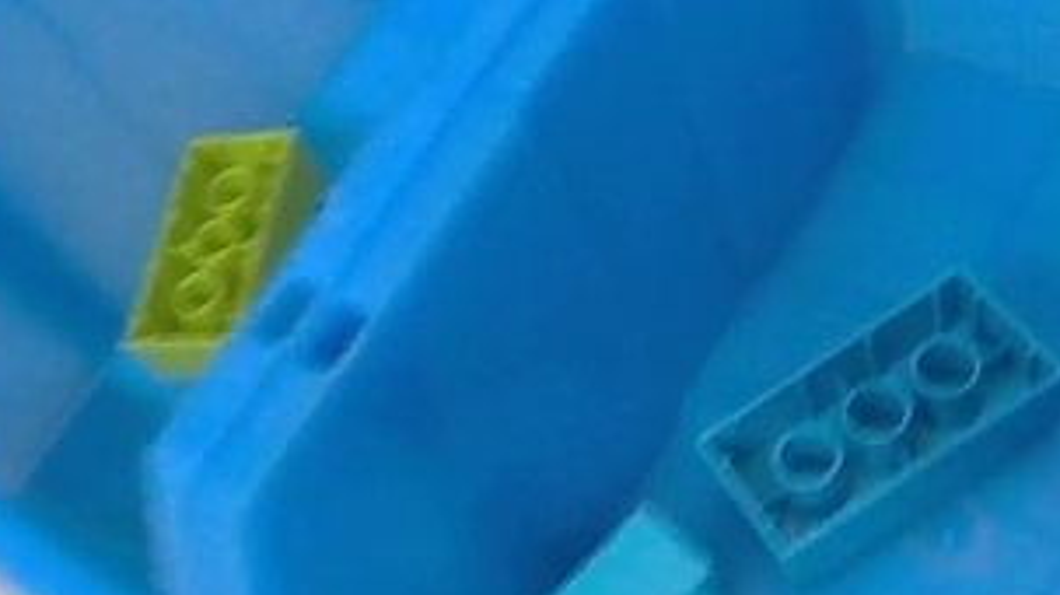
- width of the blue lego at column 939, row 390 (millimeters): 37
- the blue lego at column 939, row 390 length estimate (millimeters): 65
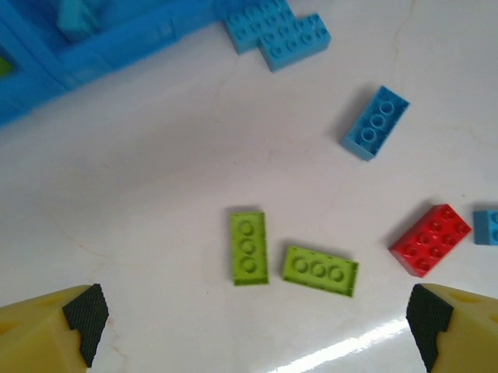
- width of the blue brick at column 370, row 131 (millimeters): 30
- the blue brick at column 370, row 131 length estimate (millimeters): 66
